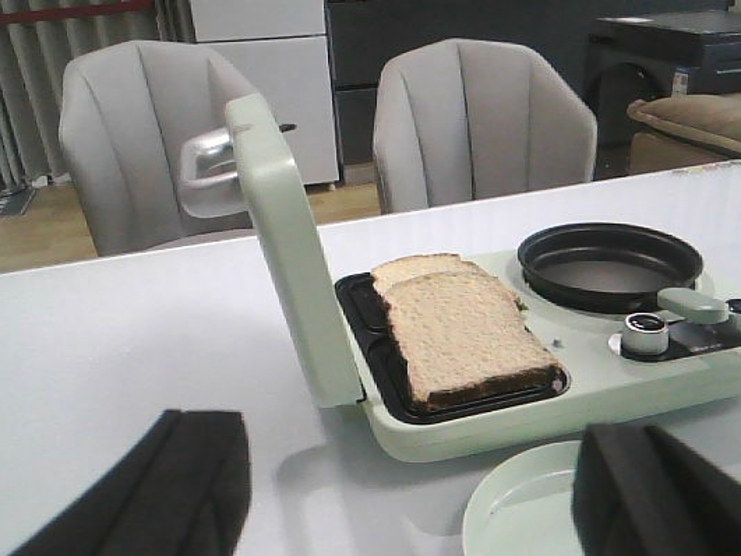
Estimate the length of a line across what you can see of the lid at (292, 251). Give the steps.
Actual size ≈ 3.0 cm
Edges: (267, 260), (320, 242)
Size in pixels = √((320 − 267)² + (260 − 242)²) = 56 px
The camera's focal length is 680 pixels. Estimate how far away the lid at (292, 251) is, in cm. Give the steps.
Depth = focal length × actual size / size in pixels = 680 × 3.0 / 56 = 36.4 cm
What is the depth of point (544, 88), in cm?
142.7
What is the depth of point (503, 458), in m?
0.50
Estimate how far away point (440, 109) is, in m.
1.44
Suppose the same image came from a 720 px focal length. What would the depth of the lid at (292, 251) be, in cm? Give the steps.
Depth = focal length × actual size / size in pixels = 720 × 3.0 / 56 = 38.6 cm
